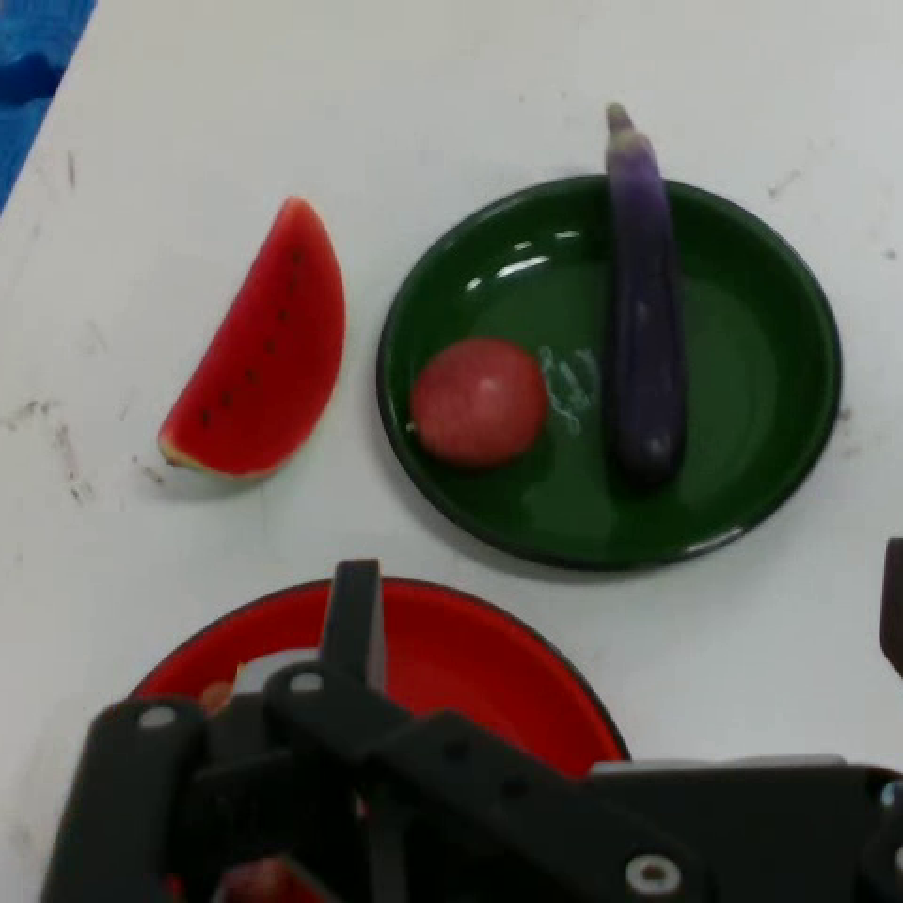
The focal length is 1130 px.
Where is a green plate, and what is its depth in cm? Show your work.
Position in the image: (764, 405)
Opposite edges: (377, 373), (839, 373)
Size in the image = 839 − 377 = 462 px
Real size ≈ 22.0 cm
Distance from the camera = focal length × real size ÷ size in the image = 1130 × 22.0 ÷ 462 = 53.8 cm
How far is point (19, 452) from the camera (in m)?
0.598
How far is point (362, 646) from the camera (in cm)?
14.9
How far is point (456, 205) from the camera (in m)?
0.640
